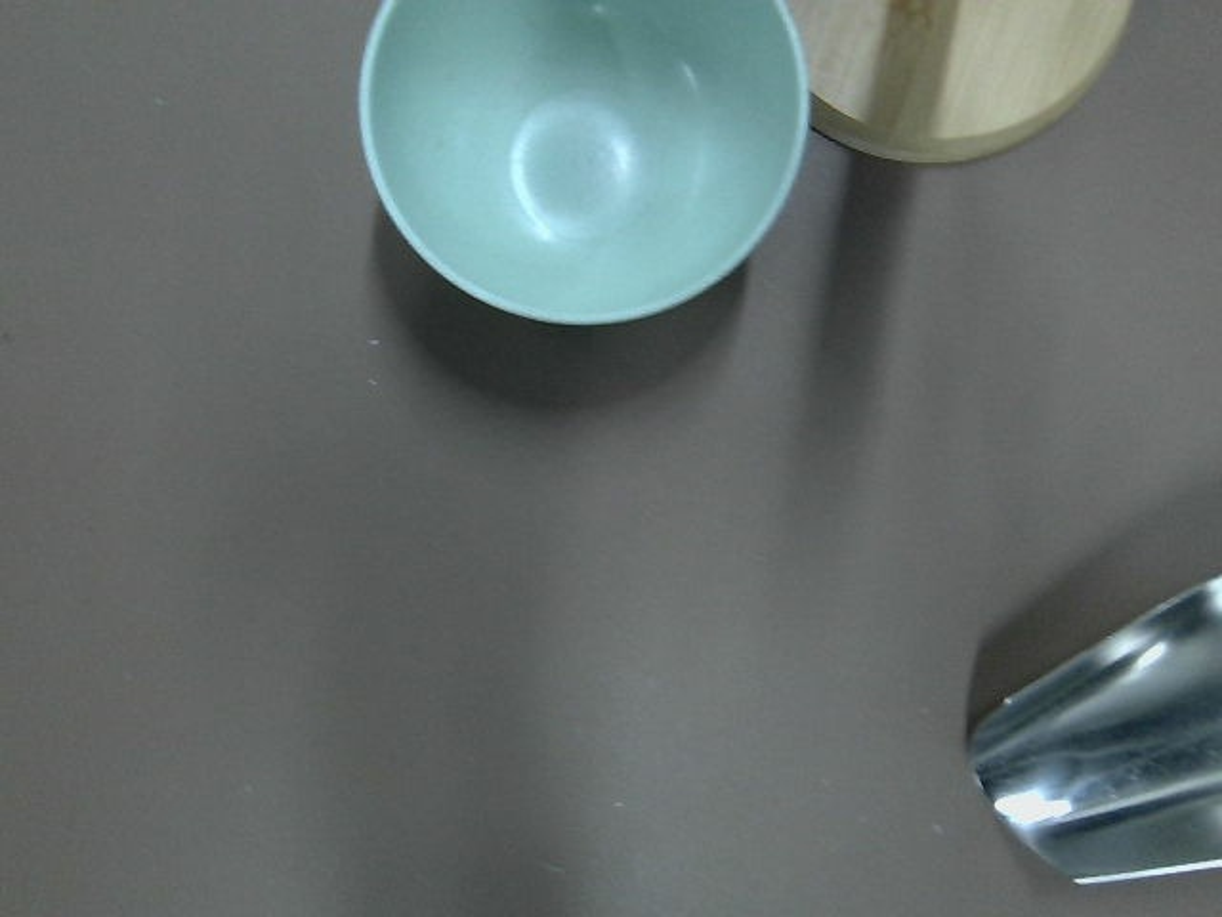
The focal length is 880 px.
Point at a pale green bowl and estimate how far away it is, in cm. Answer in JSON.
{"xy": [583, 153], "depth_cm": 31.5}
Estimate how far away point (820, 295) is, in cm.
31.9
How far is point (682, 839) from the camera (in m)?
0.315
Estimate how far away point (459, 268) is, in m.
0.274
